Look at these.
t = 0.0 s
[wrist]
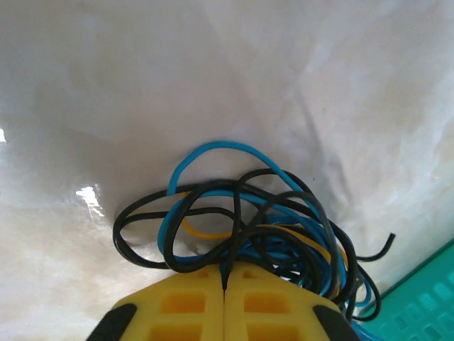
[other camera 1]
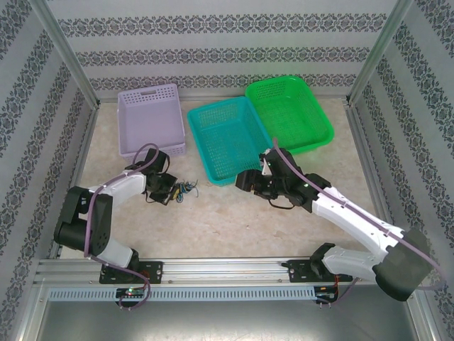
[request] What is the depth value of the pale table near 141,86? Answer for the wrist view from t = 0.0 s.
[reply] 6.3 cm
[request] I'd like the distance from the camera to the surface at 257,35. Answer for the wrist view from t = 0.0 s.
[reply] 6.5 cm
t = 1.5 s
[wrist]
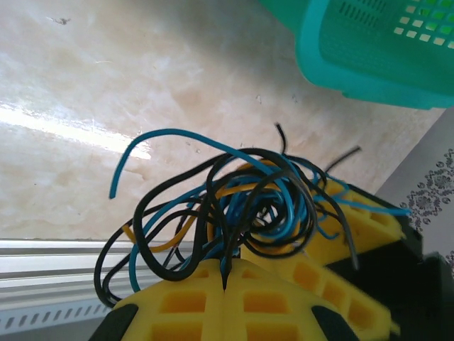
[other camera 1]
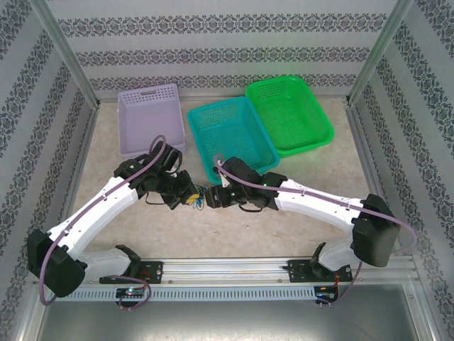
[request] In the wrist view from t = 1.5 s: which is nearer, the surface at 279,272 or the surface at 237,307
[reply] the surface at 237,307
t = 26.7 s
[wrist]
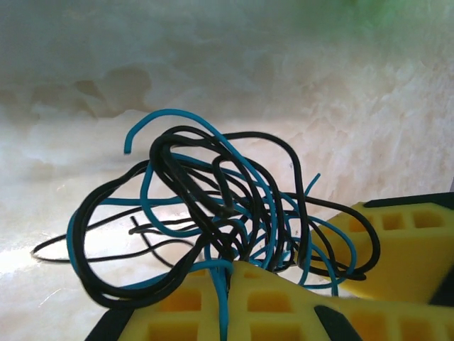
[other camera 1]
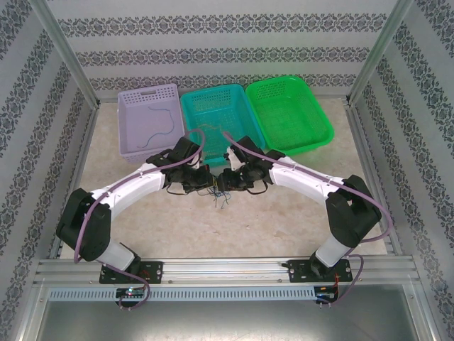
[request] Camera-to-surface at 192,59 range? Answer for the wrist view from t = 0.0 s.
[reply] 6.3 cm
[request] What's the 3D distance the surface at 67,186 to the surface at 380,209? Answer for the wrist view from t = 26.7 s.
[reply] 15.6 cm
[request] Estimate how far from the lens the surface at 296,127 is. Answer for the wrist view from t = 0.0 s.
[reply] 8.4 cm
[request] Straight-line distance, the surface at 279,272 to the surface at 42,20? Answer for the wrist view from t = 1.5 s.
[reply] 18.7 cm
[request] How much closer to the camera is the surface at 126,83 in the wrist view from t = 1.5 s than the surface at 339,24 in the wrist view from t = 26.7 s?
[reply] 3.3 cm
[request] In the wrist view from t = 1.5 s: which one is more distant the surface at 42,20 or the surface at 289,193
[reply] the surface at 42,20
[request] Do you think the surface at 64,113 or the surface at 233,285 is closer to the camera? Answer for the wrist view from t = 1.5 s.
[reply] the surface at 233,285
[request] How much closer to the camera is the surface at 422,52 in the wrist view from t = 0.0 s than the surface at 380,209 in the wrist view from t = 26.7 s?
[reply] 3.5 cm
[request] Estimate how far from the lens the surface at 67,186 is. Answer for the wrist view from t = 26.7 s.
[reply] 15.1 cm
